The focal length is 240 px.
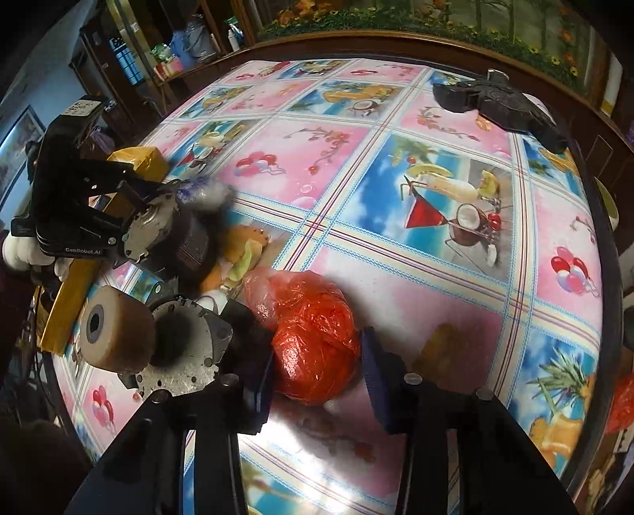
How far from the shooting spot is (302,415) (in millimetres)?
99

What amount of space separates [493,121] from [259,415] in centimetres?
32.1

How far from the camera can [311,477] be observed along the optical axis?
0.08 meters

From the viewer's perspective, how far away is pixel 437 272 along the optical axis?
0.392ft

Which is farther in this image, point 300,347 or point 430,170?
point 430,170

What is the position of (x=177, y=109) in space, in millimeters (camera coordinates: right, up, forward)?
(-312, 351, 374)

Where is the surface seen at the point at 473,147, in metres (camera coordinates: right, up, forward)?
(0.133, 0.109, 0.163)

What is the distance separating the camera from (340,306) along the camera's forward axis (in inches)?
4.19

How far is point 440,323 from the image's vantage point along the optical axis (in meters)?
0.11

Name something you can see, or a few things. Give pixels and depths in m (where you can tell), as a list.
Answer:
- soft orange-green toy (238,254): 0.148 m
- blue pack (202,190)
- tan roller wheel (115,329): 0.069 m

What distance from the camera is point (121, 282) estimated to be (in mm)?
162

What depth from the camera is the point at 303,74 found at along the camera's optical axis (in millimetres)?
313

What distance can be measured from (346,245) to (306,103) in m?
0.21

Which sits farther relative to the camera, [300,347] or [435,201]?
[435,201]

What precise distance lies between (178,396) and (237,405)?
0.078 feet

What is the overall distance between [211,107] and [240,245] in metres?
0.34

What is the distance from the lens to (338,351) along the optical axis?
9.8 centimetres

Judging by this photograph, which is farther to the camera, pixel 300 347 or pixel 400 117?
pixel 400 117
